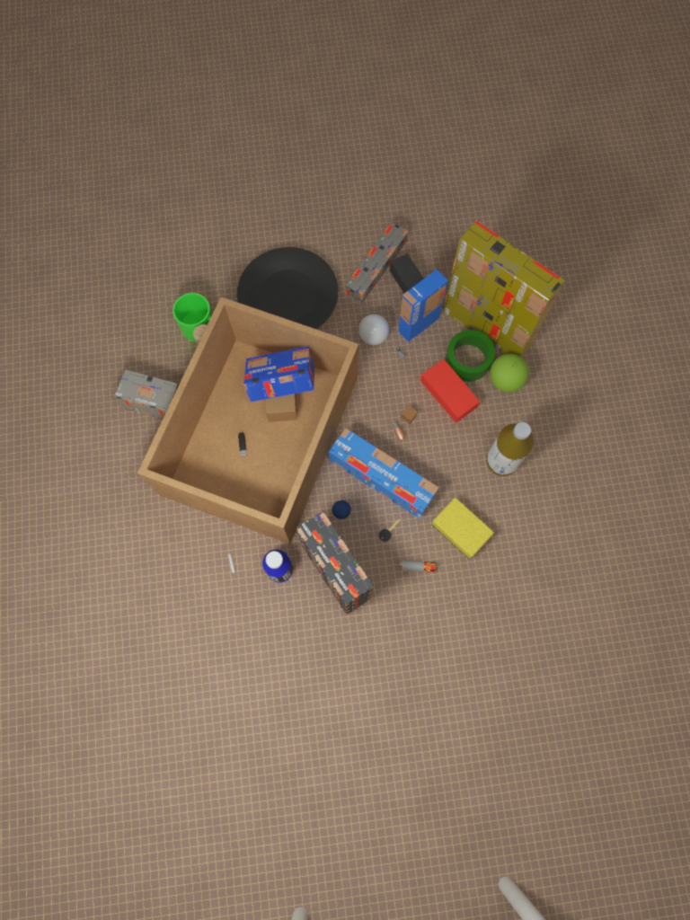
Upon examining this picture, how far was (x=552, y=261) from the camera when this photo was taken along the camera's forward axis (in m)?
1.772

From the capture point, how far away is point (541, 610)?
5.063 feet

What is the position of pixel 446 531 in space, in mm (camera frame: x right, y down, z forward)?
(206, 145, 1555)

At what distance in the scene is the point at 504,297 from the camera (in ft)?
4.981

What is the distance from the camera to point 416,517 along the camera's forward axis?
1600 millimetres

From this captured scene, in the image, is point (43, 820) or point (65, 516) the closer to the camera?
point (43, 820)

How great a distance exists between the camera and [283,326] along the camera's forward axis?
155.2 centimetres

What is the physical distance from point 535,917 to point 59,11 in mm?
2290

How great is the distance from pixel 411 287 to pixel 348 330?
0.170m

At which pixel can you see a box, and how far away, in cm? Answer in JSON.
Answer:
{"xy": [499, 290], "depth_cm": 150.9}

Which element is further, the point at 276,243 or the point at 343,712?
the point at 276,243

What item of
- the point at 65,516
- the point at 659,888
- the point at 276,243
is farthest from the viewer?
the point at 276,243

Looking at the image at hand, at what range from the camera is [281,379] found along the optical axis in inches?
60.70

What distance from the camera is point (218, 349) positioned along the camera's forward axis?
5.330ft

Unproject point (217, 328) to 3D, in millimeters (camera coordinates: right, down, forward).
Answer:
(-261, -270, 1571)

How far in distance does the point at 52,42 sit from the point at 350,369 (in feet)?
4.084

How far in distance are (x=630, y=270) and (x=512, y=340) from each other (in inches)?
14.80

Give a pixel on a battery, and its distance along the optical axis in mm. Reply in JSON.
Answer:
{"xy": [417, 566], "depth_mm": 1550}

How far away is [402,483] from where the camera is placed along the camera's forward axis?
5.093 ft
